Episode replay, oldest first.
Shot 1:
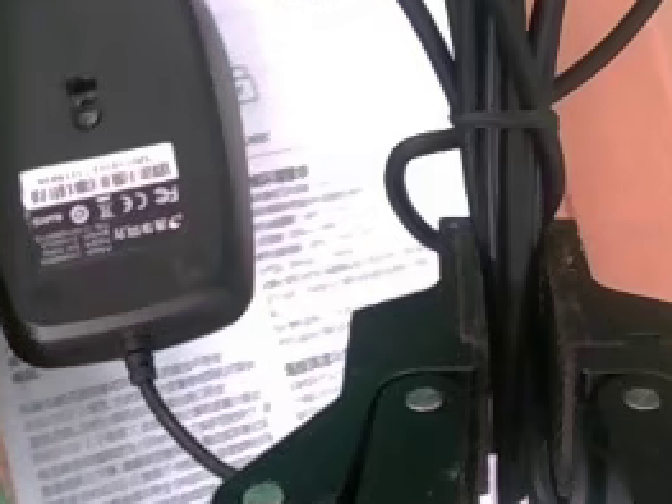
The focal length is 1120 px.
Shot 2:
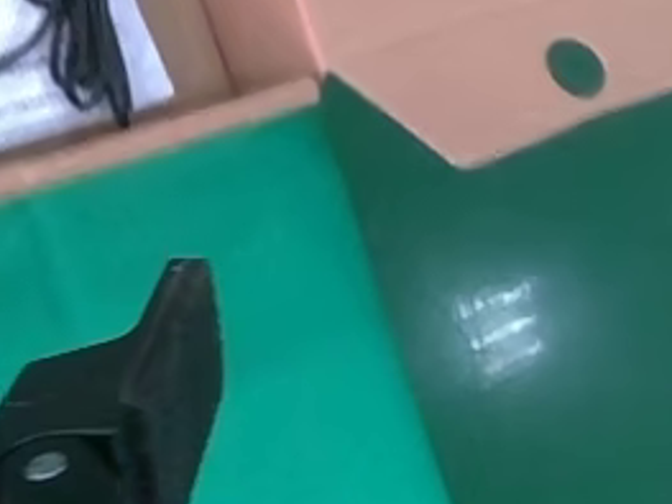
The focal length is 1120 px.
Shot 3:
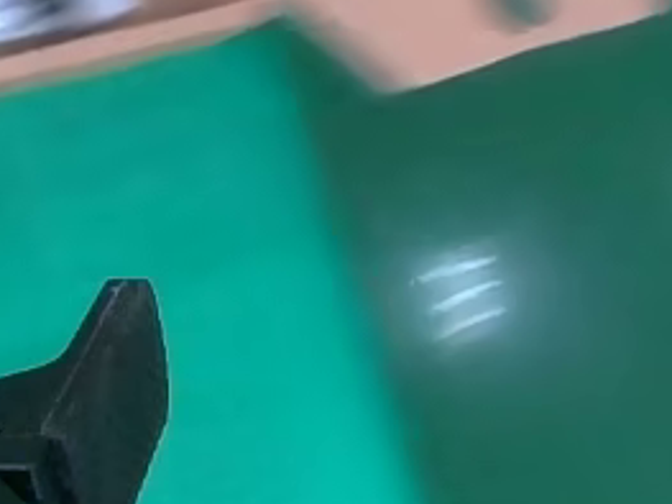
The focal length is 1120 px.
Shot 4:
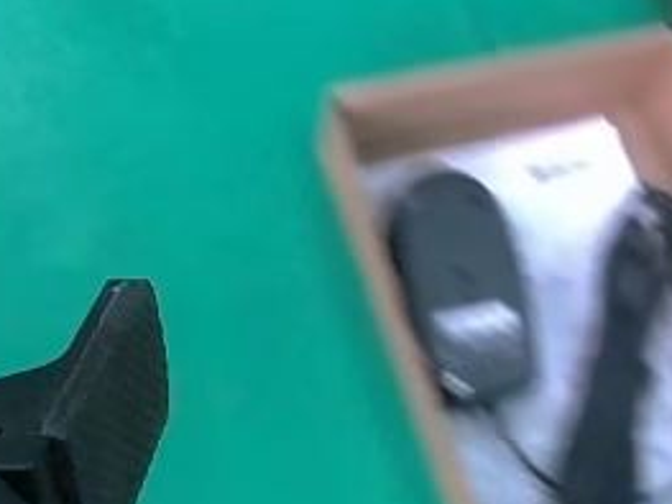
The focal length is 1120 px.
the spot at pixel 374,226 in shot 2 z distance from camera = 416 millimetres
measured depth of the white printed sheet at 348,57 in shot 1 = 310 millimetres
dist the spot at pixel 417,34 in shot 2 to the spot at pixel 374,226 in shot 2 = 86 millimetres
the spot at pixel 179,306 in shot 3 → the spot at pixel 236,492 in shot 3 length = 73 millimetres
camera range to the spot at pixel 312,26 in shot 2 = 342 millimetres
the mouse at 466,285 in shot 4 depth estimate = 487 millimetres
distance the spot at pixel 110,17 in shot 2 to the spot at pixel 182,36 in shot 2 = 26 millimetres
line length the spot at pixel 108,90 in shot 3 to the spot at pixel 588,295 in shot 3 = 250 millimetres
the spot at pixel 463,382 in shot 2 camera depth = 427 millimetres
